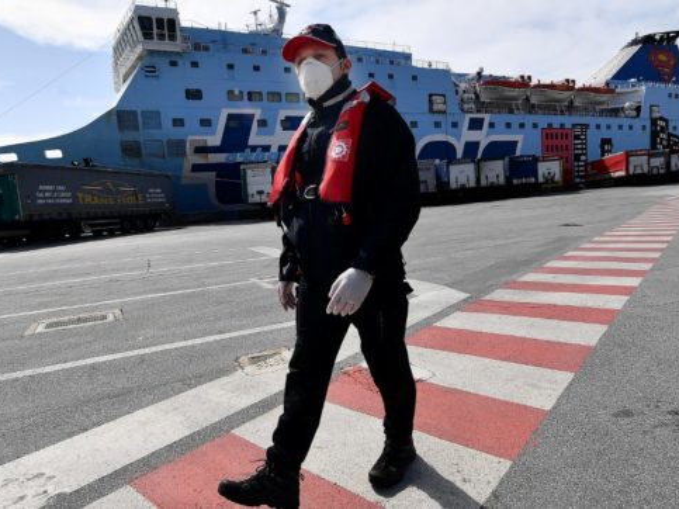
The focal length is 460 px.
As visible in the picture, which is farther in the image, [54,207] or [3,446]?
[54,207]

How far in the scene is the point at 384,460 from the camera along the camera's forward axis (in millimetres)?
2313

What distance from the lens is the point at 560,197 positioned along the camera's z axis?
2940 cm

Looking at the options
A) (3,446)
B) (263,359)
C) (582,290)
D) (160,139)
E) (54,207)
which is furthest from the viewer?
(160,139)

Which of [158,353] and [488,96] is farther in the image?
[488,96]

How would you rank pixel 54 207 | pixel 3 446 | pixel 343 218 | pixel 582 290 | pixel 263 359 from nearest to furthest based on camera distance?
1. pixel 343 218
2. pixel 3 446
3. pixel 263 359
4. pixel 582 290
5. pixel 54 207

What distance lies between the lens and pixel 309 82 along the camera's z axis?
2211 mm

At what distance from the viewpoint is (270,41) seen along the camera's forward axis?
33424 millimetres

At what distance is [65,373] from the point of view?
433cm

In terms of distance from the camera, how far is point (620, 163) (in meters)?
40.6

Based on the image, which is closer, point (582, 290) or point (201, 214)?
point (582, 290)

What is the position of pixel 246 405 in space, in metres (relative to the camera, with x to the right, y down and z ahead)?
(-0.64, 1.07, 3.34)

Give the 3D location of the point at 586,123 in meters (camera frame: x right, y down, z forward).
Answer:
(25.37, -13.48, 44.84)

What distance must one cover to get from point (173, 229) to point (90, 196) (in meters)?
4.18

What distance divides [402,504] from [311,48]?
7.17 ft

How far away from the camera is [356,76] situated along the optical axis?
1309 inches

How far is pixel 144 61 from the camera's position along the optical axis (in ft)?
96.6

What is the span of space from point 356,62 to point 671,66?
42829 millimetres

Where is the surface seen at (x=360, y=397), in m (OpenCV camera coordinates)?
(0.16, 1.03, 3.32)

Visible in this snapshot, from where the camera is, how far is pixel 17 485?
2.64 meters

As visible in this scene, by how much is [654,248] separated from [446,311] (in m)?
5.78

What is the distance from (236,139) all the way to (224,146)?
97cm

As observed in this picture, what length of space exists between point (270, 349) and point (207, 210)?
2776 centimetres
